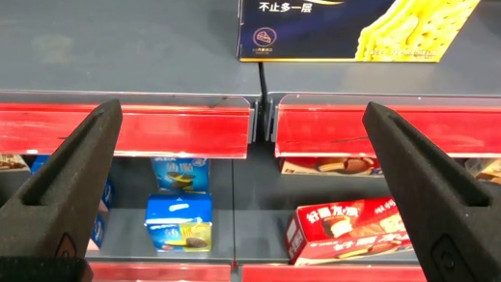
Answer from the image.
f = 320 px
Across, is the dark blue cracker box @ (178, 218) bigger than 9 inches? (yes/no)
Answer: no
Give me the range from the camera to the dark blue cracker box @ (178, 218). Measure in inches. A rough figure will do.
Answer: about 17 inches
